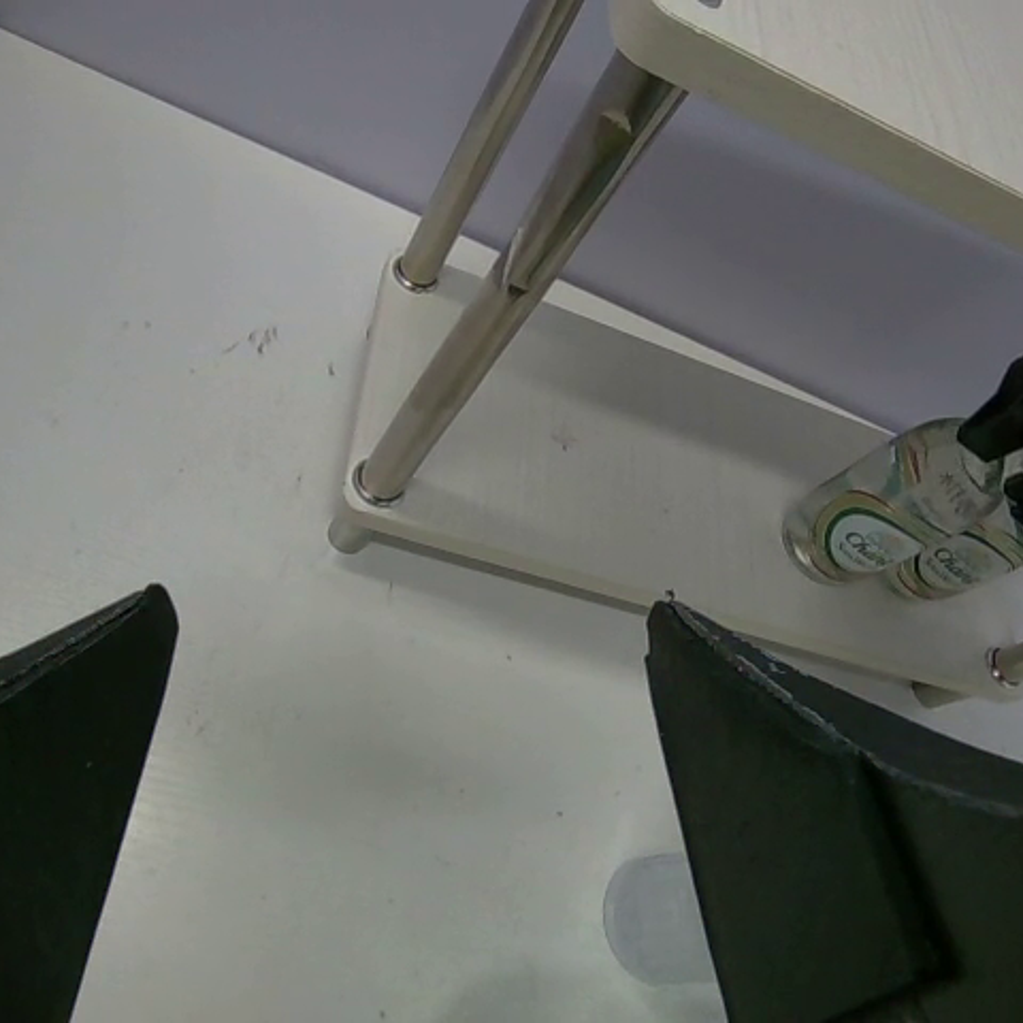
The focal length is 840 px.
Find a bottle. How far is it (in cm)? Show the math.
Location: (923, 489)
Endpoints: (865, 459), (922, 549)
Size in pixels = √((922 − 865)² + (549 − 459)²) = 107 px
Physical size ≈ 6.1 cm
Distance from the camera = focal length × physical size ÷ size in pixels = 840 × 6.1 ÷ 107 = 47.9 cm
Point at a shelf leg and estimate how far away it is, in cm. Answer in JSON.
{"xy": [629, 105], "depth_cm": 24.5}
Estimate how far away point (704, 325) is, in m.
0.696
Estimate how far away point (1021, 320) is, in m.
0.635
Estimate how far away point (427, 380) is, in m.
0.370
